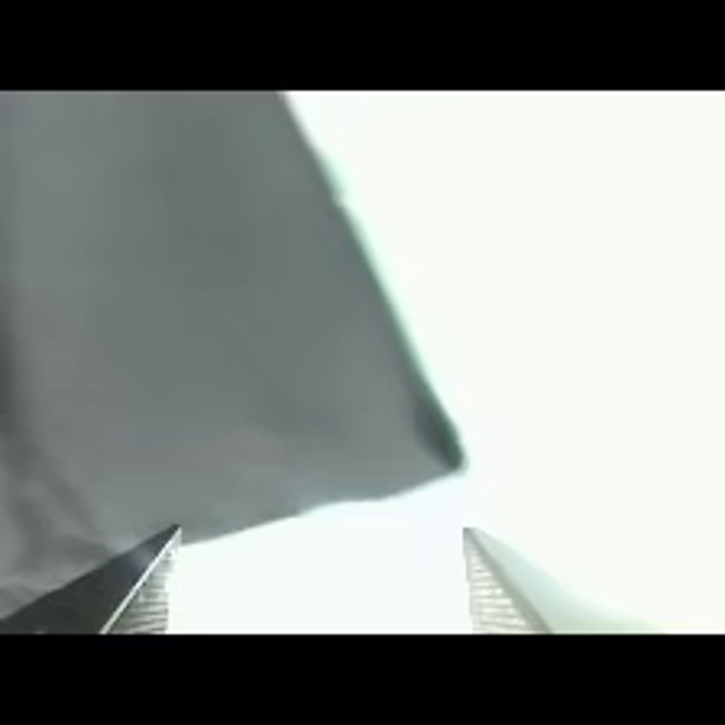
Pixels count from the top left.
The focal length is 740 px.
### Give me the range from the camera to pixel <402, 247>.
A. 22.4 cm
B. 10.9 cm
A

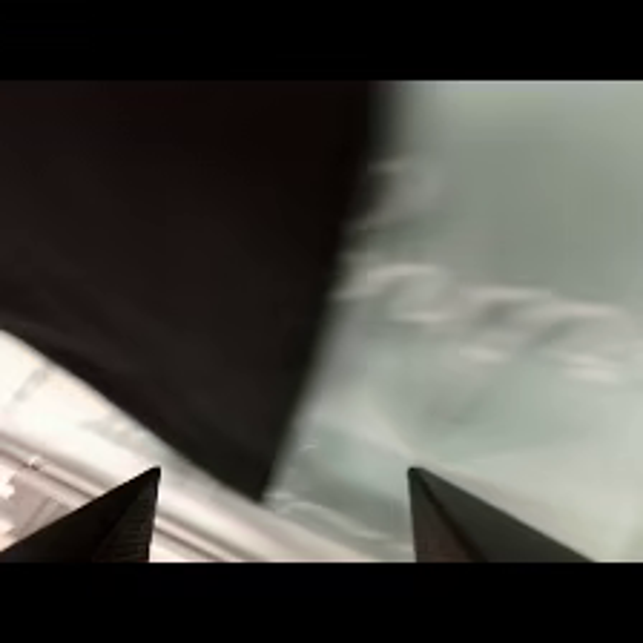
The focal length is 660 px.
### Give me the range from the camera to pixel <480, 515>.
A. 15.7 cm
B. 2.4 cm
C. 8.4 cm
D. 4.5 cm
A

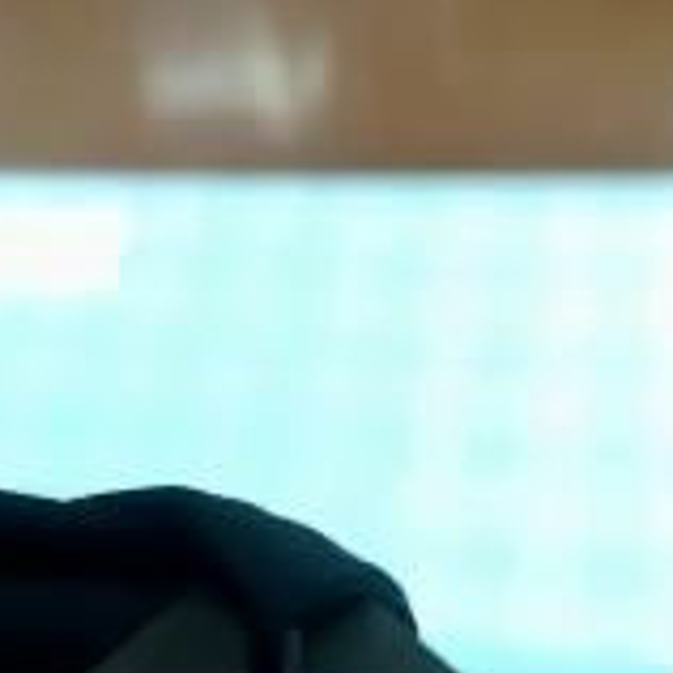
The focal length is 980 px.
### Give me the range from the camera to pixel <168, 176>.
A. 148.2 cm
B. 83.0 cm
B

